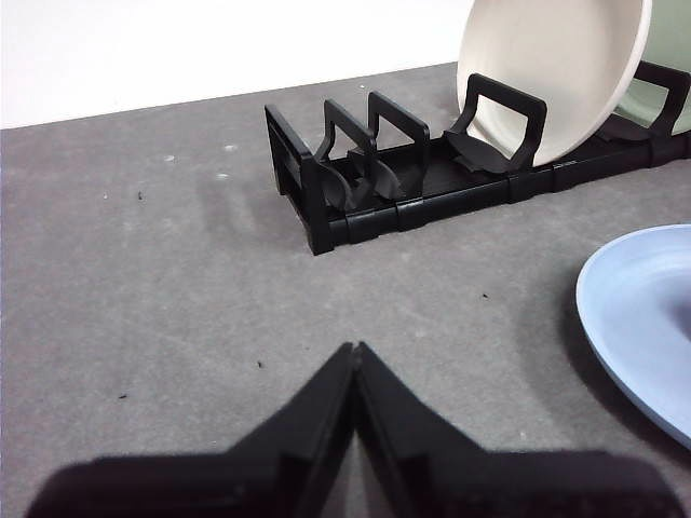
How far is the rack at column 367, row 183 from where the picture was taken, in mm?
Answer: 379 mm
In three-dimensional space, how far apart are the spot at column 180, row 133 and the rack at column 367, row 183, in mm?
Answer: 320 mm
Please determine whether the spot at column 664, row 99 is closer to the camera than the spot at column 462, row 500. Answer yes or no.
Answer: No
